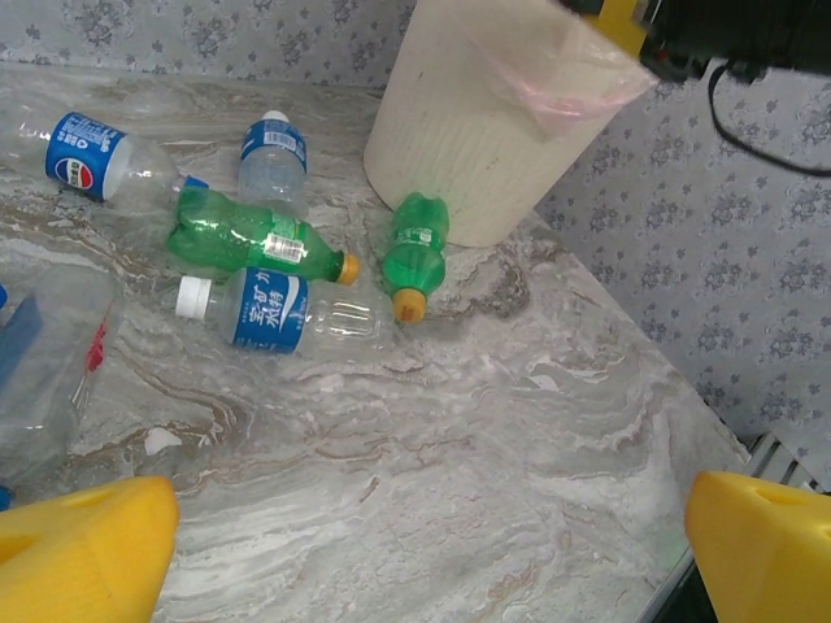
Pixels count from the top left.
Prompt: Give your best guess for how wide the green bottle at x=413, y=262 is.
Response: 53 mm.

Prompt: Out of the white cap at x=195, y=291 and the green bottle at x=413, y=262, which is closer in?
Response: The white cap.

